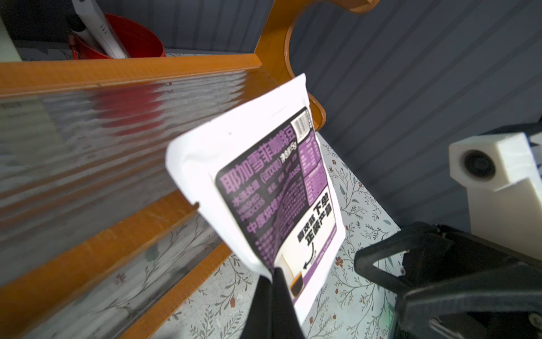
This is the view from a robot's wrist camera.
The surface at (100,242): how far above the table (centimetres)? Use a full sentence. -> Measured up from the table, the surface at (100,242) is at 15.9 cm.
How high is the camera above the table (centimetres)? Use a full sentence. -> The lens's height over the table is 29.0 cm.
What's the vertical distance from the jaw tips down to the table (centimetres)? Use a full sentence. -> The tool tip's height over the table is 19.5 cm.
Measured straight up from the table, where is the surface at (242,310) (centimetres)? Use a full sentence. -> Measured up from the table, the surface at (242,310) is at 0.0 cm.
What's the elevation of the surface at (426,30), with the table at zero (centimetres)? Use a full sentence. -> Relative to the table, the height of the surface at (426,30) is 30.0 cm.
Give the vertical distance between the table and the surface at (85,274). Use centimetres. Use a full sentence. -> The surface at (85,274) is 15.9 cm above the table.
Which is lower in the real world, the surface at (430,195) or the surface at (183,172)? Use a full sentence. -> Of the surface at (430,195) and the surface at (183,172), the surface at (430,195) is lower.
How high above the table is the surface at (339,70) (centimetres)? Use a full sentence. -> The surface at (339,70) is 13.0 cm above the table.
